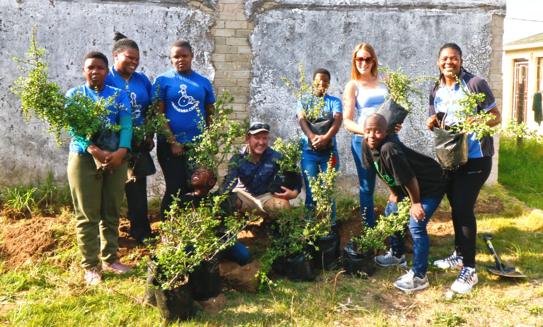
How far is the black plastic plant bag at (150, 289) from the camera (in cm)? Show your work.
Edge pixels: (148, 267), (150, 304)
Actual size ≈ 28.7 cm
Apparent size = sqrt((150 - 148)^2 + (304 - 267)^2) = 37 px
Focal length ≈ 430 px
Distance = focal length * actual size / apparent size = 430 * 28.7 / 37 = 333.5 cm
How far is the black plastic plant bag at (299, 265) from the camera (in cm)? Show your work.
Edge pixels: (308, 244), (308, 281)
Actual size ≈ 32.6 cm
Apparent size = 281 - 244 = 37 px
Distance = focal length * actual size / apparent size = 430 * 32.6 / 37 = 378.9 cm
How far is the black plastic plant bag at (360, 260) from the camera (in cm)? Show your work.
Edge pixels: (352, 240), (352, 274)
Actual size ≈ 31.5 cm
Apparent size = 274 - 240 = 34 px
Distance = focal length * actual size / apparent size = 430 * 31.5 / 34 = 398.4 cm
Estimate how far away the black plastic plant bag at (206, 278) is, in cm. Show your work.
Edge pixels: (204, 260), (204, 300)
Actual size ≈ 32.1 cm
Apparent size = 300 - 260 = 40 px
Distance = focal length * actual size / apparent size = 430 * 32.1 / 40 = 345.1 cm
